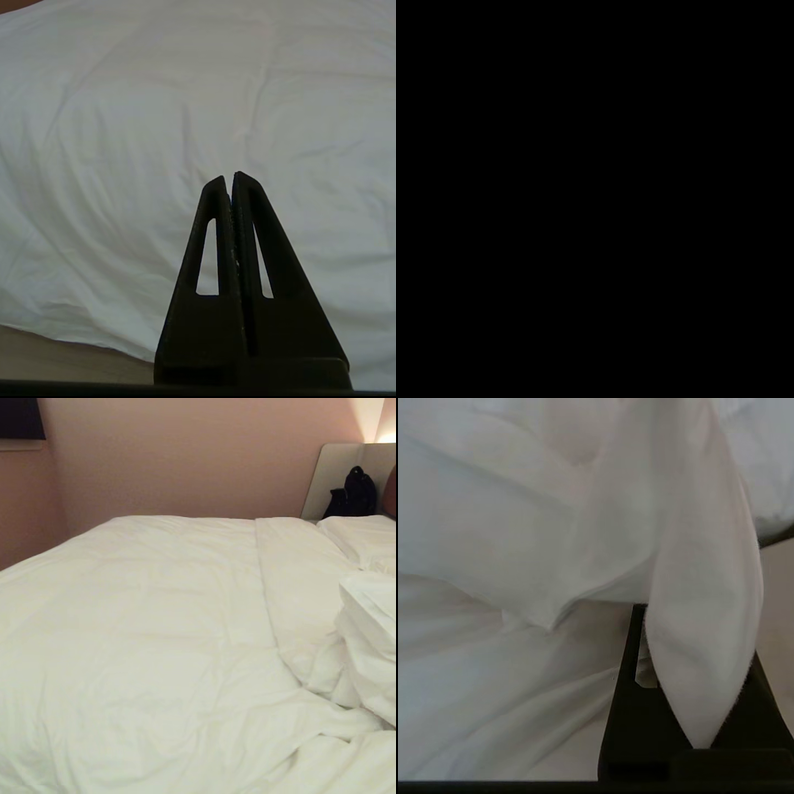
Now find how far point (791, 526) is from point (791, 698). Use mm. Tell me briefly. Roughly 226 mm in a straight line.
is point (779, 501) closer than 200 mm to the camera no
Looking at this photo, what's the depth of point (791, 698)? Use mm. Tell me briefly. 405 mm.
What's the distance to point (791, 526) from the camera position? Use mm. Tell me briefly. It's roughly 446 mm from the lens.
